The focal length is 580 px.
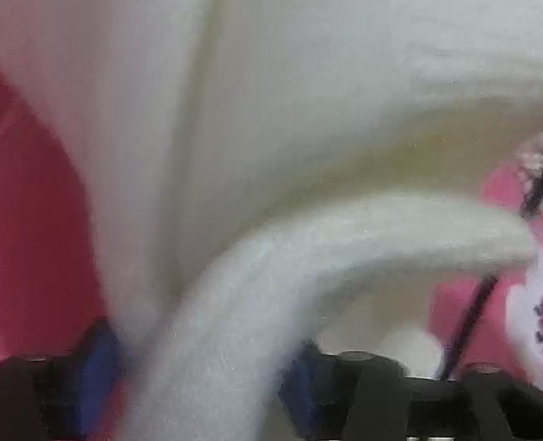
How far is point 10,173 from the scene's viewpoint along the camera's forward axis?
0.246 meters

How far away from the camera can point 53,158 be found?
10.44 inches

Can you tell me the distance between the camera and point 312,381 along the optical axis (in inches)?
4.15

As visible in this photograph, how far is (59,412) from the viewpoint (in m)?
0.093

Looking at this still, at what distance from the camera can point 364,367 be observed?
0.106m

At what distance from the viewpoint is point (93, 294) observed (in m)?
0.239

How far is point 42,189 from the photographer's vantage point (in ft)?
0.828

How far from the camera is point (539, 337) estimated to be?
46.0 cm
